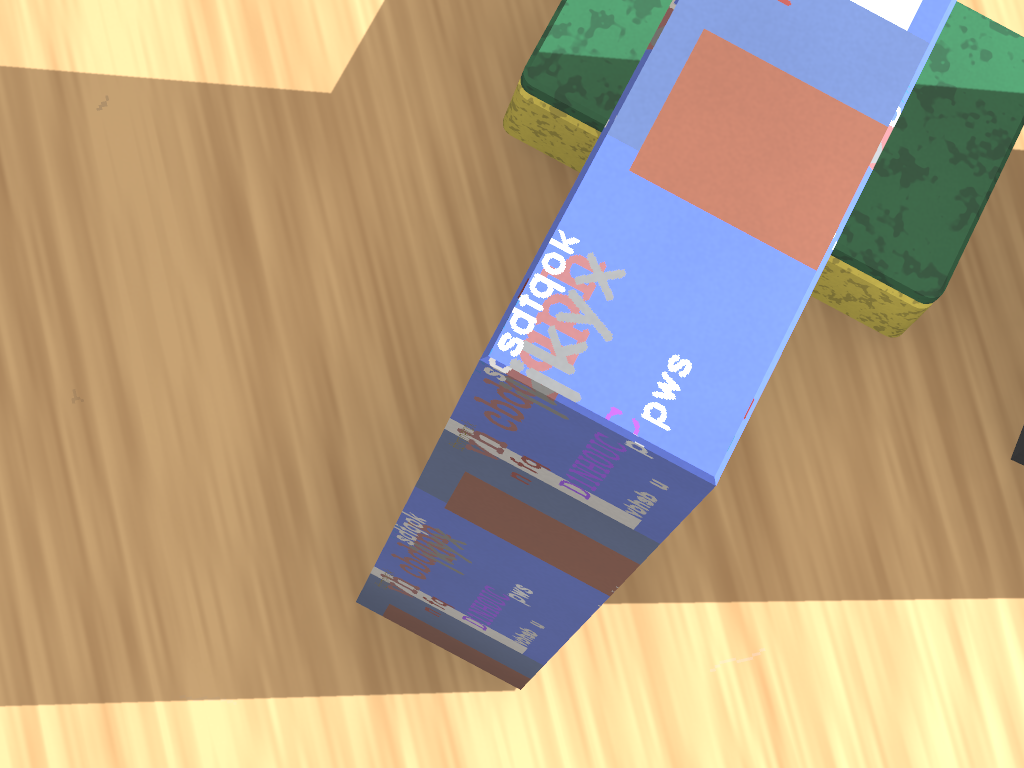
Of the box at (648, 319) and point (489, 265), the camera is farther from point (489, 265).
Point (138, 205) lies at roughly 54.7 centimetres from the camera.
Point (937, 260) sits 53.8 centimetres from the camera.
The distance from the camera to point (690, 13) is 38.9 centimetres.
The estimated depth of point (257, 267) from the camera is 54.8 centimetres.
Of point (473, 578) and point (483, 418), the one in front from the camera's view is point (483, 418).
